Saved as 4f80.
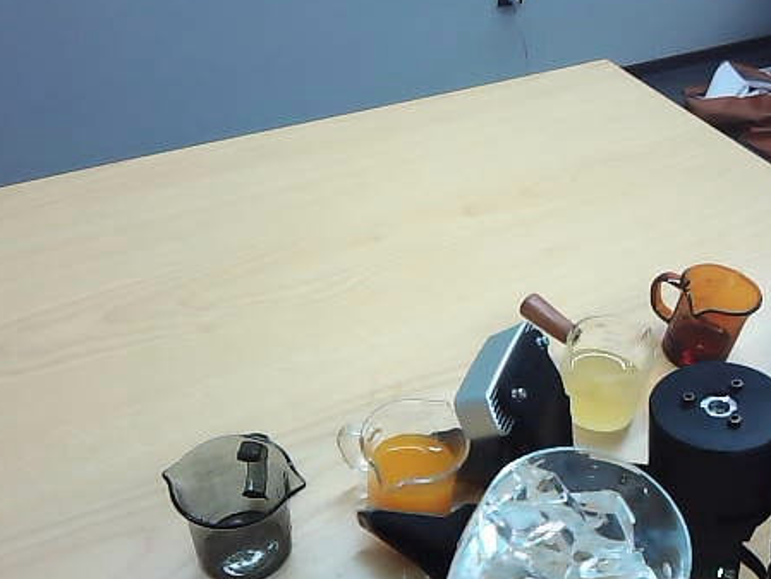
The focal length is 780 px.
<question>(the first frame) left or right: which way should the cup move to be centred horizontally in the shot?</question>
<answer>left</answer>
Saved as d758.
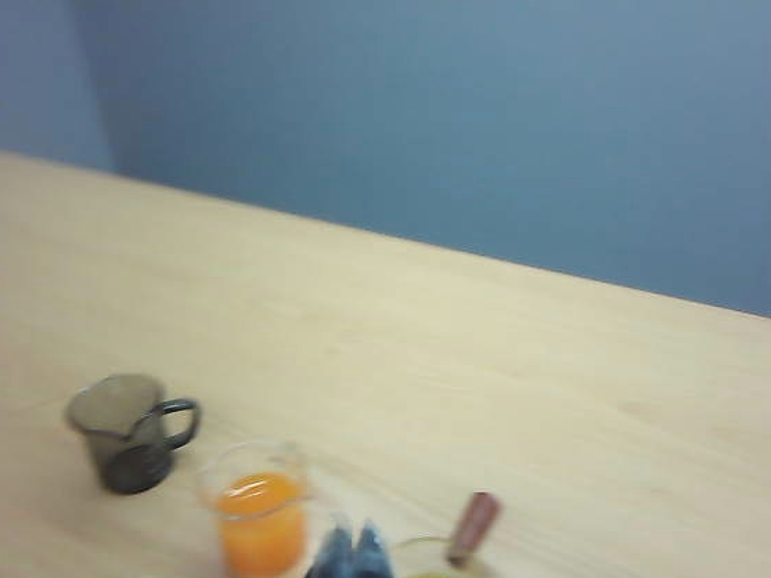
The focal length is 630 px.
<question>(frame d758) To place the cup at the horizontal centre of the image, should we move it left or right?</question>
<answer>right</answer>
